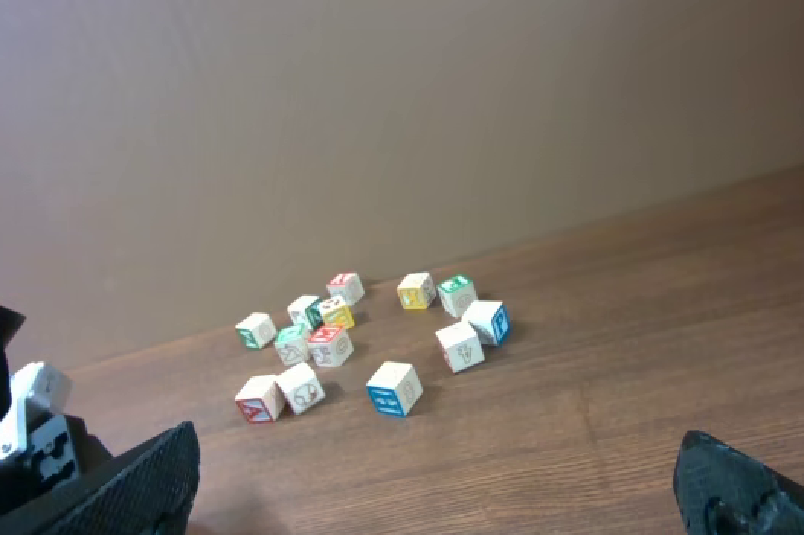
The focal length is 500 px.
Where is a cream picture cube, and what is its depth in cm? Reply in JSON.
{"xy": [392, 383], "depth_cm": 38.9}
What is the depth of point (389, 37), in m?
0.522
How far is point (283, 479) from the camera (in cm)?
37.2
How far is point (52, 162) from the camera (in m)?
0.572
